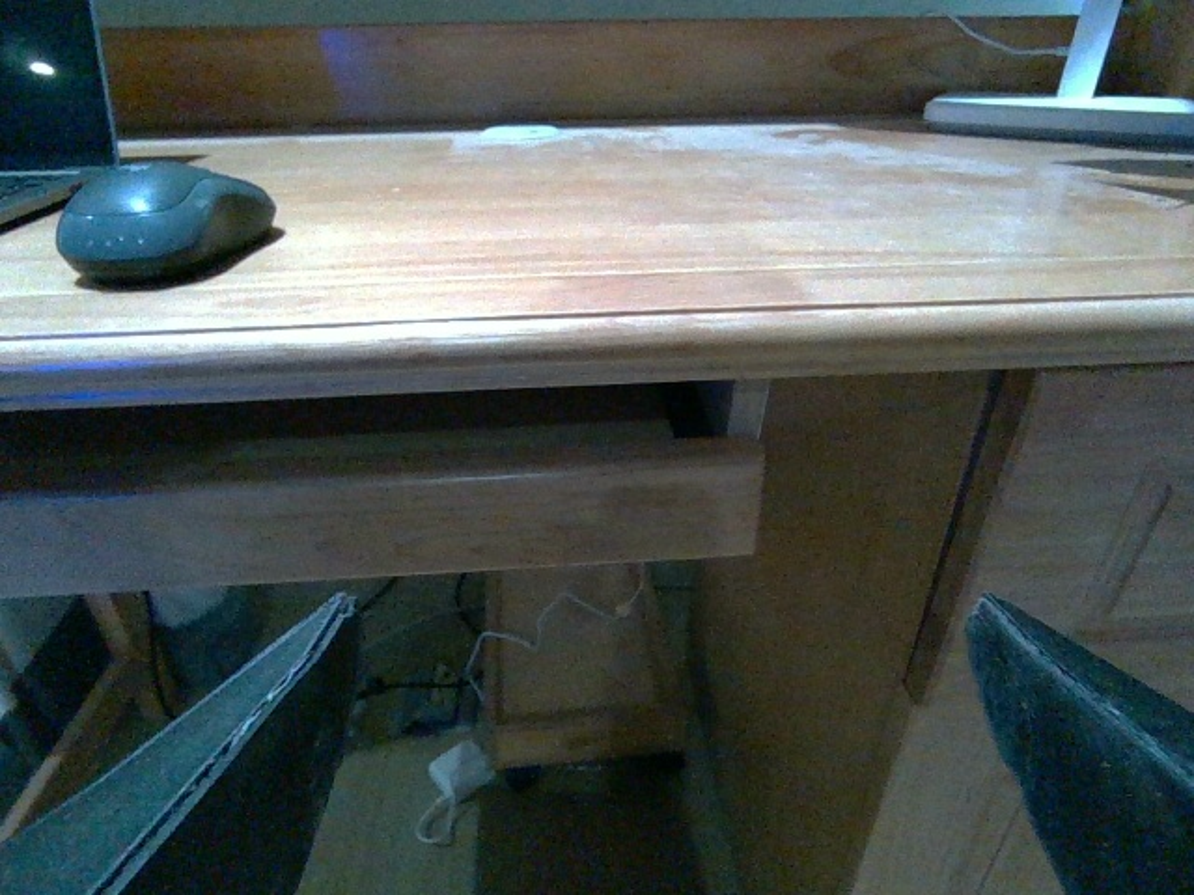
What would a ruler say the mouse is, lengthwise?
0.085m.
How far is the mouse from where the picture was taken?
0.275m.
